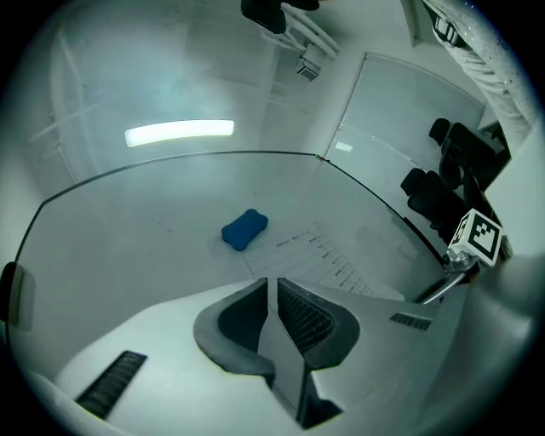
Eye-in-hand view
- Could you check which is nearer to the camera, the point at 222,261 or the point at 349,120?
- the point at 222,261
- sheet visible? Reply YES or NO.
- YES
